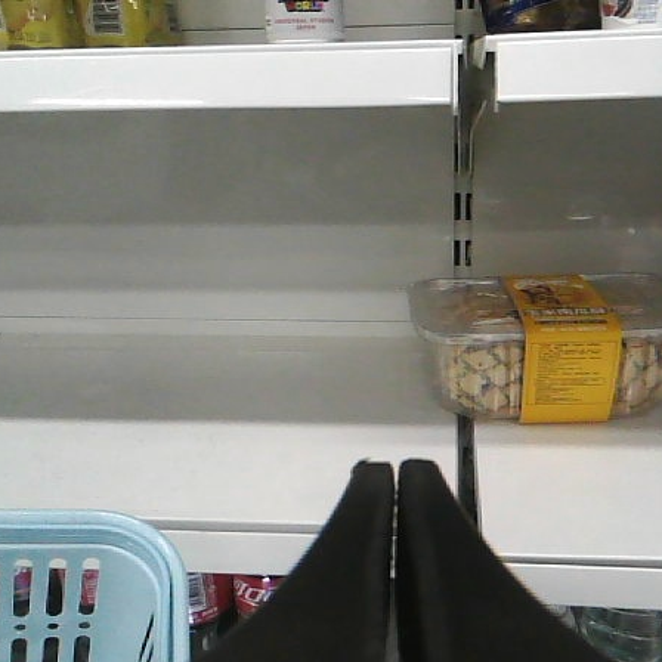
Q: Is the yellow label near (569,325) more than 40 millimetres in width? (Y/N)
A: Y.
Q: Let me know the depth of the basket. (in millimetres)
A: About 391 millimetres.
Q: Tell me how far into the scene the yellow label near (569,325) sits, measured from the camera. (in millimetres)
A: About 558 millimetres.
